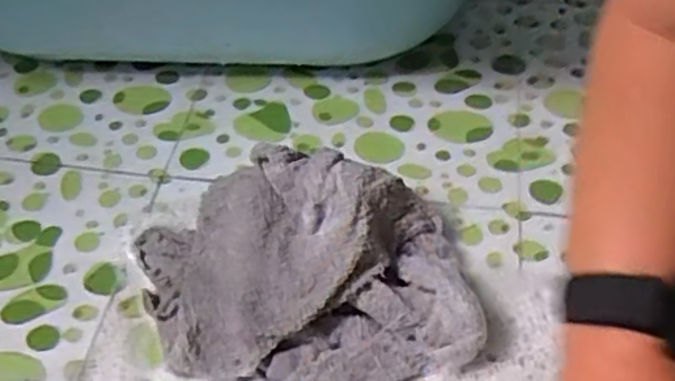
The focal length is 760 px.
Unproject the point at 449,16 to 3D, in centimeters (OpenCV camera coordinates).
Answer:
(10.9, -16.9, 75.0)

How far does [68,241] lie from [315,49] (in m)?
0.282

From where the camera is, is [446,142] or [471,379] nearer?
[471,379]

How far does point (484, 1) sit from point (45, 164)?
0.466 meters

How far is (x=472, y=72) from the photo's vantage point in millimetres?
743

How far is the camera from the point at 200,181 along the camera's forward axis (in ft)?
2.110

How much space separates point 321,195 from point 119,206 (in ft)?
0.616

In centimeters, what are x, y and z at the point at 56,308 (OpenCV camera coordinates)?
(-21.0, 8.8, 55.6)

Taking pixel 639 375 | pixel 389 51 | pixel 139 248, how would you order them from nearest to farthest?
pixel 639 375
pixel 139 248
pixel 389 51

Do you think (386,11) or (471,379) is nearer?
(471,379)

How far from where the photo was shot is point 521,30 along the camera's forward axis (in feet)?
2.563

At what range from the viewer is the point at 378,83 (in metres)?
0.730

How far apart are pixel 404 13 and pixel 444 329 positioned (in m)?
0.330

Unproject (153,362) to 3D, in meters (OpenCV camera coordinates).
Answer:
(-0.130, 0.122, 0.530)

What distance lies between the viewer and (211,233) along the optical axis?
0.571 metres

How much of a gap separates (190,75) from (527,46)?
13.17 inches

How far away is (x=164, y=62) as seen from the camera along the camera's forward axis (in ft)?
2.387

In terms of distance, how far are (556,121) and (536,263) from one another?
0.165 meters

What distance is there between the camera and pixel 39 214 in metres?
0.617

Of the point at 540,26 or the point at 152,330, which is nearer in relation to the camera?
the point at 152,330

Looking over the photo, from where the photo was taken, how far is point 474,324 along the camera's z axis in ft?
1.644

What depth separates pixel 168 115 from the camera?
69.8 cm

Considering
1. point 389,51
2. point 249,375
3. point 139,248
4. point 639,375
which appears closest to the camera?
point 639,375
